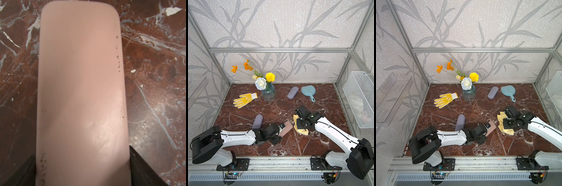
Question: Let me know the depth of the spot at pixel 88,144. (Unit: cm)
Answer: Maybe 7.5 centimeters.

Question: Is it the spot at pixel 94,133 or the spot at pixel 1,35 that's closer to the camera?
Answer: The spot at pixel 94,133 sits closer.

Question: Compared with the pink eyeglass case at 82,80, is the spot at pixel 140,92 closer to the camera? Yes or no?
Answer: No.

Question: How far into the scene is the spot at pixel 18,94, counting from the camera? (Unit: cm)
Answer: The spot at pixel 18,94 sits about 11.6 centimeters away.

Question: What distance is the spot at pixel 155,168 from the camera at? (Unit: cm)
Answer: It's roughly 10.4 centimeters from the lens.

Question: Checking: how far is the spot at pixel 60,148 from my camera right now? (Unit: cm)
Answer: About 7.2 centimeters from the camera.

